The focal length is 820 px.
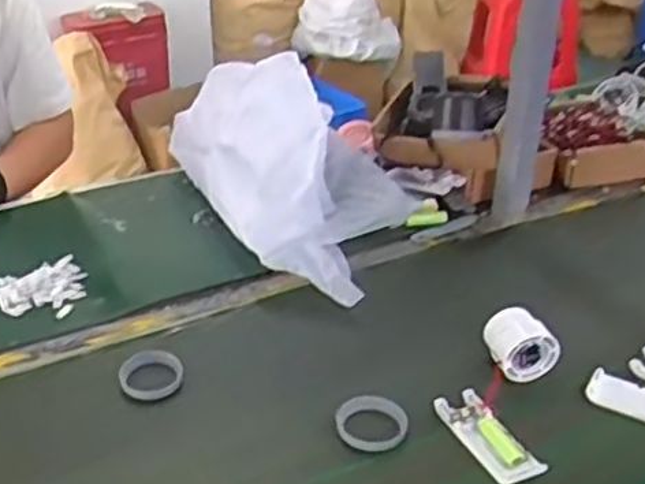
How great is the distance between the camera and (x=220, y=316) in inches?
32.44

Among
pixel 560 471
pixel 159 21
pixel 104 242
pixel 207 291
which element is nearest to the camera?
pixel 560 471

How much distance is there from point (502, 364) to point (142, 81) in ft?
7.439

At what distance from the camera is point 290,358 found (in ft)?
2.568

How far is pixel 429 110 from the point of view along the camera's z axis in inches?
40.51

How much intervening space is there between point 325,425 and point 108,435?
0.197m

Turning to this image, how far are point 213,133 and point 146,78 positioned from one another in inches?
72.21

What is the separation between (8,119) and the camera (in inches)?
44.24

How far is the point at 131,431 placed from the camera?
0.725 metres

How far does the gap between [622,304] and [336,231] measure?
30.8 centimetres

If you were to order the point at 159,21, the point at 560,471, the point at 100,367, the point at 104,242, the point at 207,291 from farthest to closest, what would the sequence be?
the point at 159,21, the point at 104,242, the point at 207,291, the point at 100,367, the point at 560,471

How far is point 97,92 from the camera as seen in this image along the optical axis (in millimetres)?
2538

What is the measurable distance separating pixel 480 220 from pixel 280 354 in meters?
0.362

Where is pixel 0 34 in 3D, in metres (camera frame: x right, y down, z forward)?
(-0.433, -0.280, 1.071)

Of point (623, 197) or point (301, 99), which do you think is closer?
point (301, 99)

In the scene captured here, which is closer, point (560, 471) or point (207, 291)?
point (560, 471)

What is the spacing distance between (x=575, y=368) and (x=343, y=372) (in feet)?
0.685

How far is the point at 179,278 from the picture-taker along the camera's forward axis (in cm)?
91.0

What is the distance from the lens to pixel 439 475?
684 mm

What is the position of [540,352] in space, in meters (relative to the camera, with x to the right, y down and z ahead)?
(0.198, 0.101, 0.767)

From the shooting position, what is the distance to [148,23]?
2.731m

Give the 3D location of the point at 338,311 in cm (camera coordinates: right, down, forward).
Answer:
(1.6, 7.2, 85.0)
